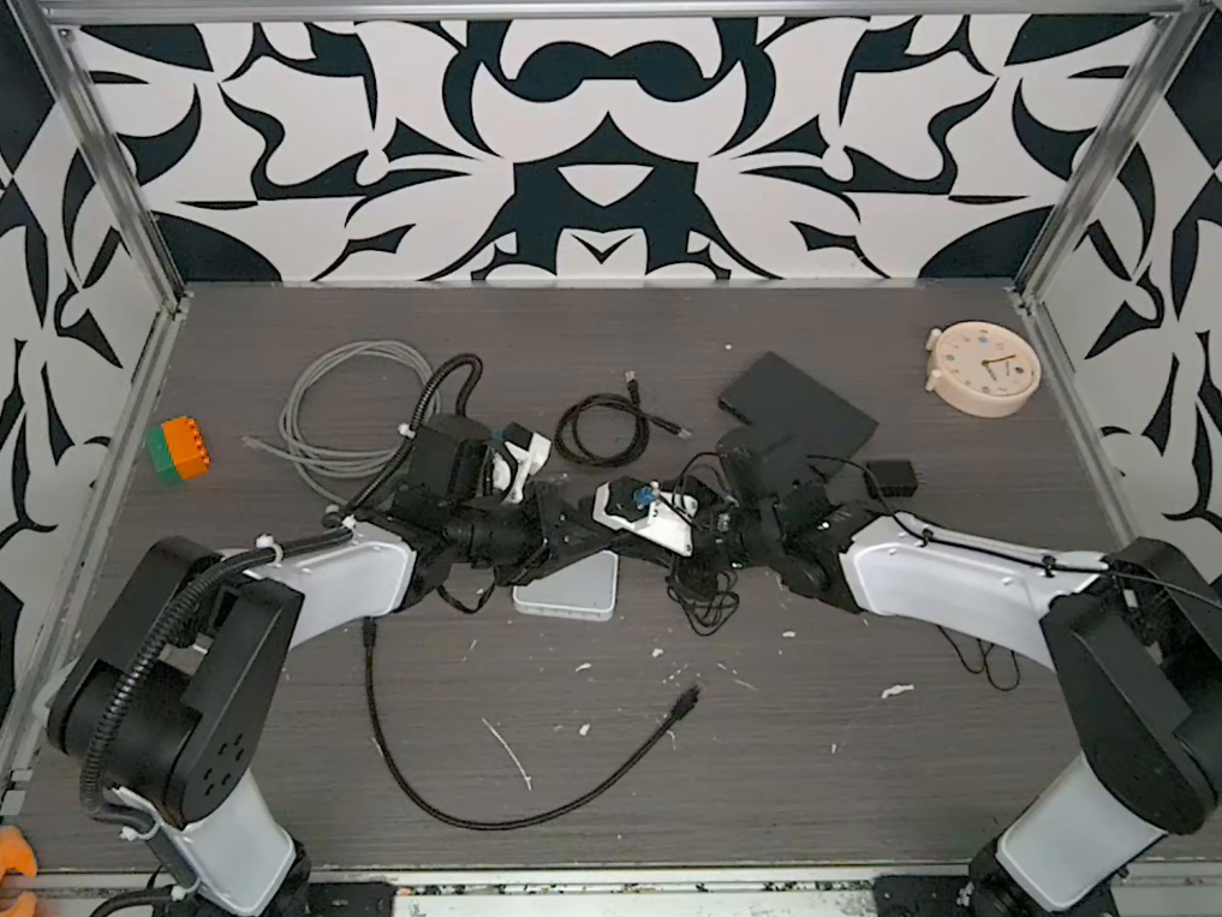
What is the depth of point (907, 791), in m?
0.83
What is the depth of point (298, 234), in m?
1.23
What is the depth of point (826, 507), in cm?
74.2
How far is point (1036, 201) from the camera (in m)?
1.20
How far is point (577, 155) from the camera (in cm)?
112.9
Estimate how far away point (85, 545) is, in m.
1.05
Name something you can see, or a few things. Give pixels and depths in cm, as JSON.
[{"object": "orange green toy block", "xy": [177, 447], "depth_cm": 105.2}, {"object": "small black coiled cable", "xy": [609, 429], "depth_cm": 109.6}, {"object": "long black cable", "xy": [370, 623], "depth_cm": 92.3}]
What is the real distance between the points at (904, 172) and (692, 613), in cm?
63.0
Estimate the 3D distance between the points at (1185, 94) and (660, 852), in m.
0.97
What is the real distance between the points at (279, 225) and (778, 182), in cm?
66.0
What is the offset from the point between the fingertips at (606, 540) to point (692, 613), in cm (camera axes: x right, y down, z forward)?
9.1, 8.4, 4.7
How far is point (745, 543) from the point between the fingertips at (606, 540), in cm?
16.4
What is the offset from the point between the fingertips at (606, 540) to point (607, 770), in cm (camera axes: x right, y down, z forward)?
-0.1, 20.5, -4.4
